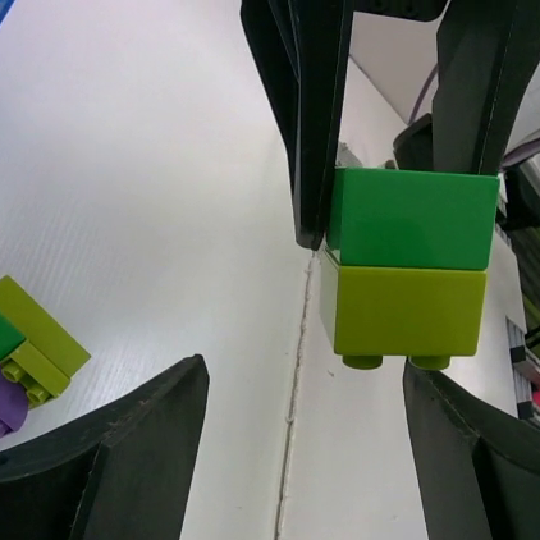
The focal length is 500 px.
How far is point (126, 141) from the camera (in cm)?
39.8
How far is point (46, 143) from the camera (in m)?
0.345
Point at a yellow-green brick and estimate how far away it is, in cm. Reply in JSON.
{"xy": [7, 297], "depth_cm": 26.7}
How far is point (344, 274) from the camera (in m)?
0.102
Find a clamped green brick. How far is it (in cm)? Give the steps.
Pixel: (396, 218)
Edges: (410, 268), (415, 172)
Span in pixels = √((415 - 410)² + (268 - 172)²) = 96 px
Physical span ≈ 1.9 cm
Distance = focal length × physical span / span in pixels = 500 × 1.9 / 96 = 9.9 cm
